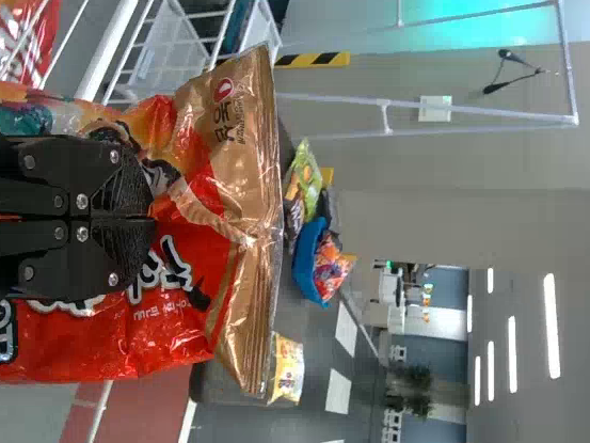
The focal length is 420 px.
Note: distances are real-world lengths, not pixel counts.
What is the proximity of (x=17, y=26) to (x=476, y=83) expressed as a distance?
163.6cm

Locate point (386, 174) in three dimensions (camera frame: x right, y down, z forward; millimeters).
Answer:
(342, -176, 1566)

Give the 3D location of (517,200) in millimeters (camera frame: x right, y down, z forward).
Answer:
(781, -75, 1462)

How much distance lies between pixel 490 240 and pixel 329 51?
1.10 meters

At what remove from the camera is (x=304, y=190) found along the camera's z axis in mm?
1316

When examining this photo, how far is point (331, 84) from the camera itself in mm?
1840

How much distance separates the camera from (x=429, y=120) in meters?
1.57

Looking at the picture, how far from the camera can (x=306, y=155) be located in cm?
135.3

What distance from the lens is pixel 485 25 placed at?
5.614 feet

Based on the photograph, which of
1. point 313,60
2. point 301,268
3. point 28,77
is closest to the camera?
point 28,77

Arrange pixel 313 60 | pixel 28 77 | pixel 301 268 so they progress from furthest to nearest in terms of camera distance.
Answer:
pixel 313 60, pixel 301 268, pixel 28 77

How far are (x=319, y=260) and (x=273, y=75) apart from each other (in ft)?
3.34

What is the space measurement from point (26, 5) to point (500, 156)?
148.2 centimetres

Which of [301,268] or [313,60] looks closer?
[301,268]

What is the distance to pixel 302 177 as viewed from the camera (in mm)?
1302

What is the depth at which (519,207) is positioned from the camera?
4.922 feet

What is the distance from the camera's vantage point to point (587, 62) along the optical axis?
4.866 ft

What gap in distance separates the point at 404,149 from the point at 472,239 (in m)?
0.52

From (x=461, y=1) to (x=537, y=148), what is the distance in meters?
0.82

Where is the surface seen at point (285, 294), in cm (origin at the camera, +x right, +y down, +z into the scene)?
(-3.1, 23.1, 134.4)

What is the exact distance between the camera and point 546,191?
4.560 ft

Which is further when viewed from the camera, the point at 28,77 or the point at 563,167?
the point at 563,167

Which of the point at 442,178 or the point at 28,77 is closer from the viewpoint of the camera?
the point at 28,77
